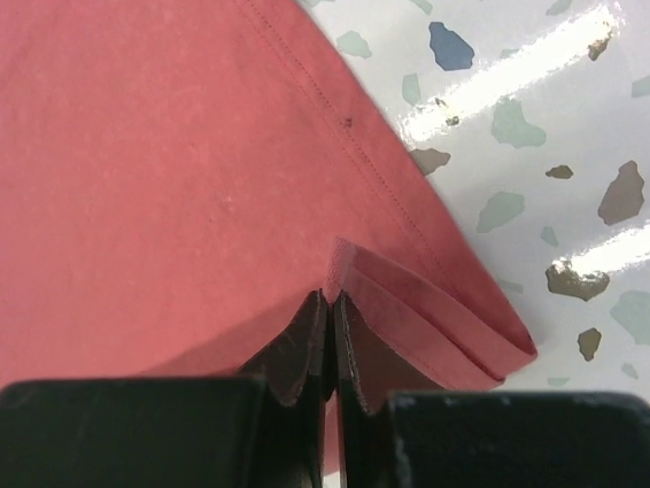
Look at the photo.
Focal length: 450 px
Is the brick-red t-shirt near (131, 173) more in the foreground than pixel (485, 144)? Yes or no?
no
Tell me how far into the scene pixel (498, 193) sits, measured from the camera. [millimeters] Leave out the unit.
172
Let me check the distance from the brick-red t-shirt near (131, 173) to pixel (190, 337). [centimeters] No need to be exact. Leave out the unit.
9
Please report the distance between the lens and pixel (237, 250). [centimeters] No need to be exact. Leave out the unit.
23
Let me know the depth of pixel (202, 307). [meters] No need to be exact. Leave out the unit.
0.24
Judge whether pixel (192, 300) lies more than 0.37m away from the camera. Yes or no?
no
